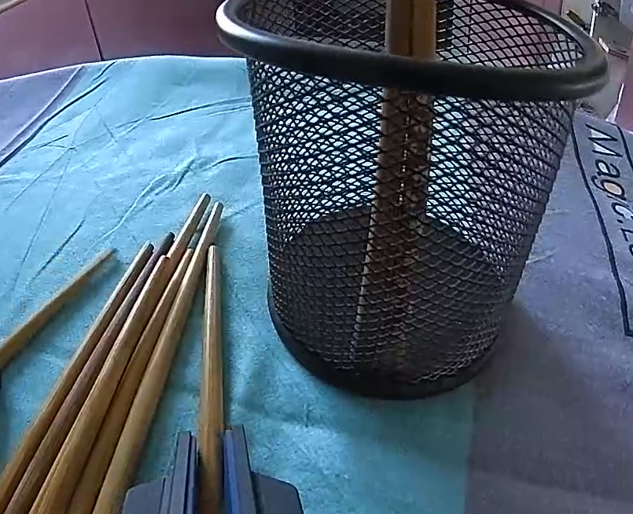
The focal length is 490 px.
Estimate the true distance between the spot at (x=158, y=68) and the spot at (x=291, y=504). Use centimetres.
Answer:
29.0 centimetres.
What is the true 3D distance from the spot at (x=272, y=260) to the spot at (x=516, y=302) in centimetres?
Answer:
8.8 centimetres.
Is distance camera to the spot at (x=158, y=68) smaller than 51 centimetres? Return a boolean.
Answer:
True
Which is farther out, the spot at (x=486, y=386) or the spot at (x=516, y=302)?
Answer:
The spot at (x=516, y=302).
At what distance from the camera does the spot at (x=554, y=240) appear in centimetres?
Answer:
18.4 centimetres.
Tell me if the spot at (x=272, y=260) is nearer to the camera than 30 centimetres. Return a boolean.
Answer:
True
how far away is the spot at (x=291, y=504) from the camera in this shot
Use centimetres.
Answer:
8.4 centimetres.
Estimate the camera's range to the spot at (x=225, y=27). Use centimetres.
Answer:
8.8 centimetres.
